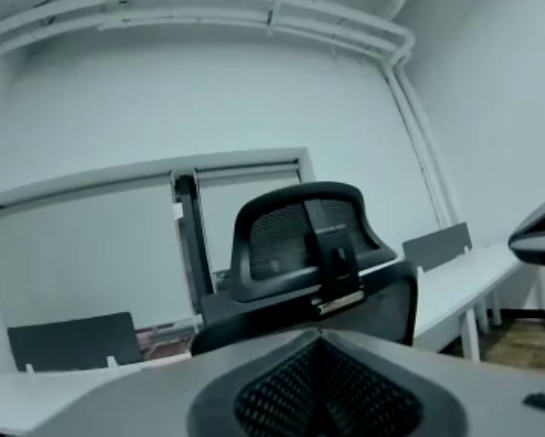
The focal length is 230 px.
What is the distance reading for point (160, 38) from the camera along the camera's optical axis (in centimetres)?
155.5

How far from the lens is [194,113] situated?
145.6cm

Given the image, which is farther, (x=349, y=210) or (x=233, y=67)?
(x=233, y=67)

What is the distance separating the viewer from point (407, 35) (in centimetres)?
160.7

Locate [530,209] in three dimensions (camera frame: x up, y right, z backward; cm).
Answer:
(7.3, 202.3, -113.6)

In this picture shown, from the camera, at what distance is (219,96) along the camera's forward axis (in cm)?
152.6

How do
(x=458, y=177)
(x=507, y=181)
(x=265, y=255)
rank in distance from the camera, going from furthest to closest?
1. (x=458, y=177)
2. (x=507, y=181)
3. (x=265, y=255)

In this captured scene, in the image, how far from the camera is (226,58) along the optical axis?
1626 millimetres

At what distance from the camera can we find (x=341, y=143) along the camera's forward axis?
1.633 metres

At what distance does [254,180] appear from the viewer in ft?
5.286

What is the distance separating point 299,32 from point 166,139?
4.543 ft

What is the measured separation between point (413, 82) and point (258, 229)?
2.630 meters

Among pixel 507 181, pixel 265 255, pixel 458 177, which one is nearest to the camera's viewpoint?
pixel 265 255

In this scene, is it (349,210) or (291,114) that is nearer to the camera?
(349,210)

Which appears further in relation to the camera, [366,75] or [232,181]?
[366,75]

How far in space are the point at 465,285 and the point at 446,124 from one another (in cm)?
170.6

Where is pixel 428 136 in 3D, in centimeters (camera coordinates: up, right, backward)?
(82.5, 150.2, -184.9)

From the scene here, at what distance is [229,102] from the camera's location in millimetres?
1527

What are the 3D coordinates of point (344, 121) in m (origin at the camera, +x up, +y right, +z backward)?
(0.795, 0.564, -1.702)

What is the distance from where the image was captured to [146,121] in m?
1.379

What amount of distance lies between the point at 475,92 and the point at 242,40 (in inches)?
83.38

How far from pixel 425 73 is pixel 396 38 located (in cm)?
48.6

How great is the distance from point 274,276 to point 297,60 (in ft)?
6.708
